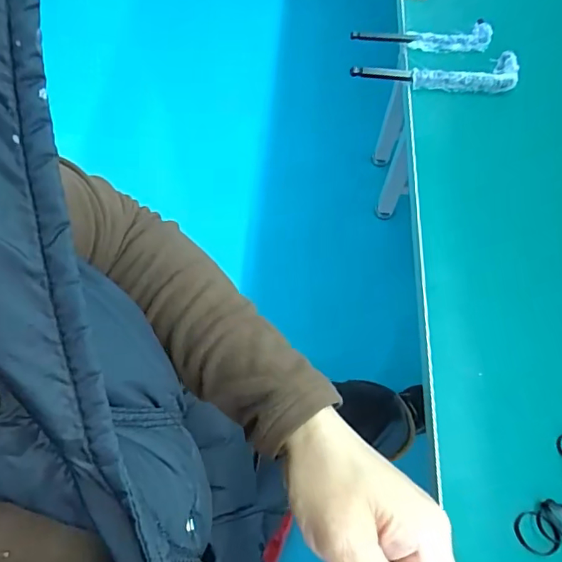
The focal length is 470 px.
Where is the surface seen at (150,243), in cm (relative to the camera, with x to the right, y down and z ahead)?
(-8.6, -2.5, 31.5)

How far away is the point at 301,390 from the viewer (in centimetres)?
25.1

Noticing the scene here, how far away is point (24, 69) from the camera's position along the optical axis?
0.103m

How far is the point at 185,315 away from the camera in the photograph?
0.289 meters

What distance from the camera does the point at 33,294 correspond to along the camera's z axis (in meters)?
0.104

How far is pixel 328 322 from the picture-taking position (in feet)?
5.113

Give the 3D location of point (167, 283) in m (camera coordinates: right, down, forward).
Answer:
(-0.071, 0.001, 0.299)

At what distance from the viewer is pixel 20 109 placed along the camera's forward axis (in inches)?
4.05

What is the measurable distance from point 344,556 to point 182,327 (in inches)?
5.91

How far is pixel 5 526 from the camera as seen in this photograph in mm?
156

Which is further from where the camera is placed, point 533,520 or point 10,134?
point 533,520

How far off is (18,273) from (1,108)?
36 millimetres

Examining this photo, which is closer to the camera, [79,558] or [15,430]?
[15,430]

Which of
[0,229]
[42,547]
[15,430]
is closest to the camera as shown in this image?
[0,229]

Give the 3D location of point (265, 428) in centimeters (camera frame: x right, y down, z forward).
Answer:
(-0.8, 7.9, 25.4)

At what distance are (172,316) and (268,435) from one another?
9.3 cm

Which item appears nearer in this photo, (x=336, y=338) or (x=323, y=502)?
(x=323, y=502)

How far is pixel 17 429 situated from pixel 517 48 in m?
1.096

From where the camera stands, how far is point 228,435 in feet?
1.298

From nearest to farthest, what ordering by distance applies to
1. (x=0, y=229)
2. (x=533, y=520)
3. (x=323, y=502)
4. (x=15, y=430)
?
(x=0, y=229) → (x=15, y=430) → (x=323, y=502) → (x=533, y=520)

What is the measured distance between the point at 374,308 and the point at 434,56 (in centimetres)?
97.9

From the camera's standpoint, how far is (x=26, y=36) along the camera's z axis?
10.2cm

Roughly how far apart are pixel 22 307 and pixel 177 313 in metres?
0.189
